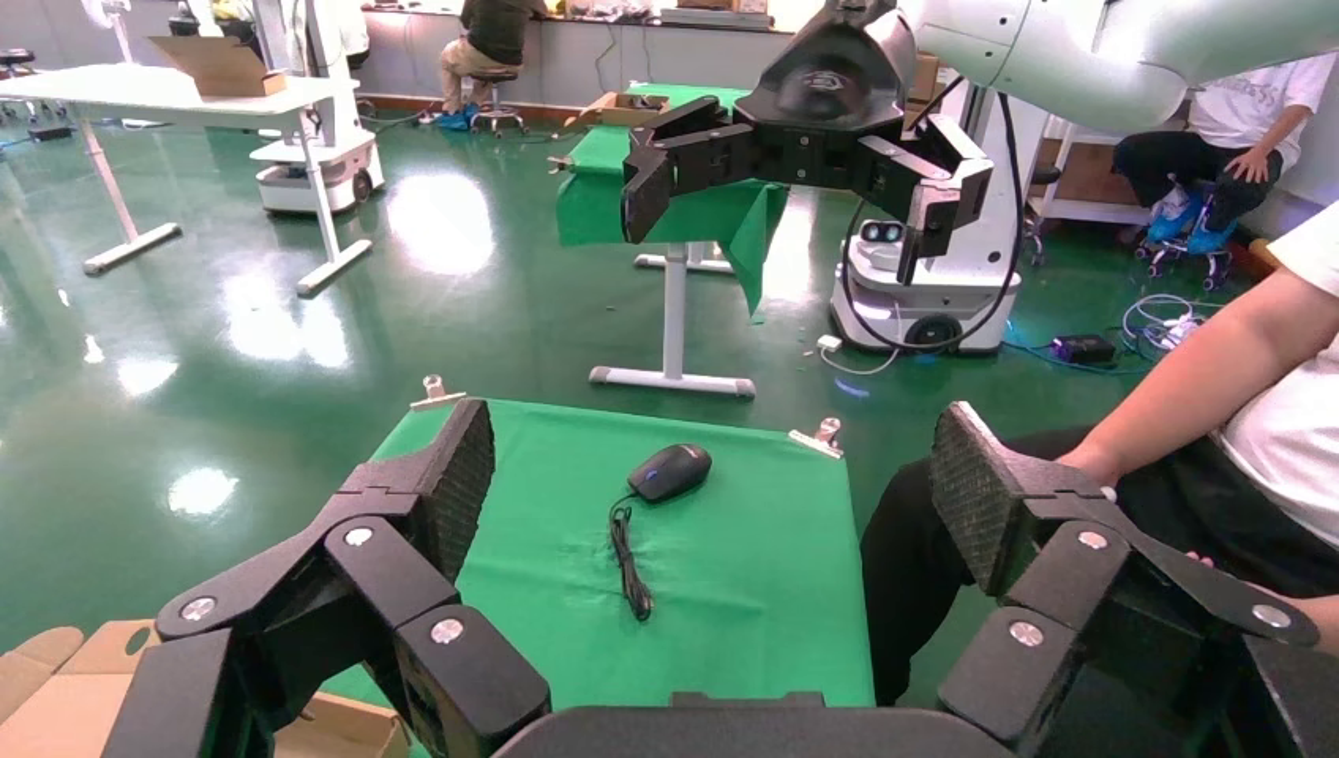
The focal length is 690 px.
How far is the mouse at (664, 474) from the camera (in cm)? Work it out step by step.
Physical size ≈ 10.1 cm
Endpoints: (634, 490), (707, 454)
Size in pixels = sqrt((707 - 634)^2 + (490 - 454)^2) = 81 px
Depth = focal length * physical size / size in pixels = 690 * 10.1 / 81 = 86.0 cm
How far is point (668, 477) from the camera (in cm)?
81.6
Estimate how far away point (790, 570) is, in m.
0.74
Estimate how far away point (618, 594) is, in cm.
70.6
